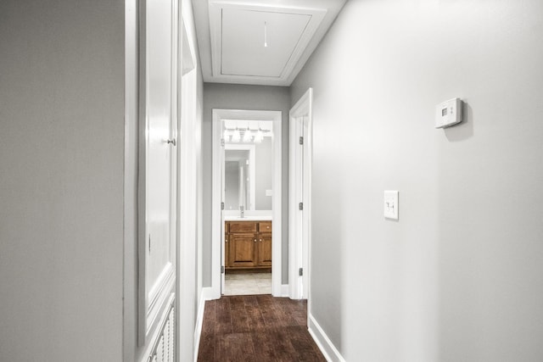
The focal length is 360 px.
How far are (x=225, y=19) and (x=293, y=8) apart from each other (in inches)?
18.8

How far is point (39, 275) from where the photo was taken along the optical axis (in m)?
0.70

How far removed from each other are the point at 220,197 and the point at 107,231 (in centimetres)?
321

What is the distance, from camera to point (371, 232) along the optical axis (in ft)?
6.23

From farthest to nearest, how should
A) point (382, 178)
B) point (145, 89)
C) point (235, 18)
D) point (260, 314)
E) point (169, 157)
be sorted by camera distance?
point (260, 314), point (235, 18), point (382, 178), point (169, 157), point (145, 89)

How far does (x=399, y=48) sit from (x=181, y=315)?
1.77 m

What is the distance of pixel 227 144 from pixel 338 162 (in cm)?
357

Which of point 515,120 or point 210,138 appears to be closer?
point 515,120

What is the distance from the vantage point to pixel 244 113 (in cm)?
393

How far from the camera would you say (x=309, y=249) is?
317 cm

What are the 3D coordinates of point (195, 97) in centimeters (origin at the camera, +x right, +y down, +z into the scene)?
(-52, -57, 248)

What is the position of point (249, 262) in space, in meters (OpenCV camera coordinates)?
(-0.31, 1.13, 5.08)

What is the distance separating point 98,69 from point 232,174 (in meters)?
5.17

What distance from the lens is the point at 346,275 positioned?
2.26 meters

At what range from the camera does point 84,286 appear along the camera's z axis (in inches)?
27.9

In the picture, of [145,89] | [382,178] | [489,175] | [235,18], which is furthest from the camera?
[235,18]

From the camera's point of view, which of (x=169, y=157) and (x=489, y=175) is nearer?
(x=489, y=175)

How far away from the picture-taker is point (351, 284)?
7.12 ft

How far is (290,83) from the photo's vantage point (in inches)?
153

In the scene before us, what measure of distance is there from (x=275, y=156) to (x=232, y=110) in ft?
2.20

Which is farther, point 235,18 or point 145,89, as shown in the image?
point 235,18

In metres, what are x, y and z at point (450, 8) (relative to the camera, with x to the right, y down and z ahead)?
(0.60, -0.58, 1.23)

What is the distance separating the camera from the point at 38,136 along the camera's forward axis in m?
0.71
